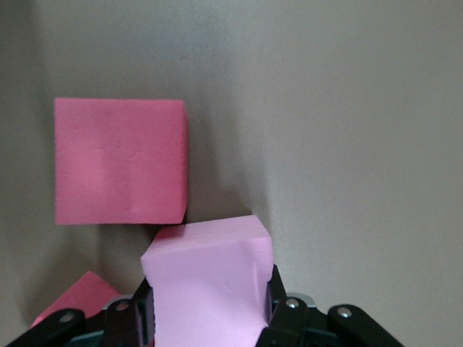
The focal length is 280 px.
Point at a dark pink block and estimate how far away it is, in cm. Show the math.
Position in the image: (119, 160)
Opposite edges: (121, 100), (121, 223)
Apparent span = 223 − 100 = 123 px
Physical span ≈ 5.8 cm
Distance = focal length × physical span / apparent span = 280 × 5.8 / 123 = 13.2 cm
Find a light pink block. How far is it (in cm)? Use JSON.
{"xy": [209, 289], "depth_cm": 12.8}
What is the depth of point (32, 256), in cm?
18.4
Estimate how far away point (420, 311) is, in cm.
21.4
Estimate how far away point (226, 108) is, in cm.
19.4
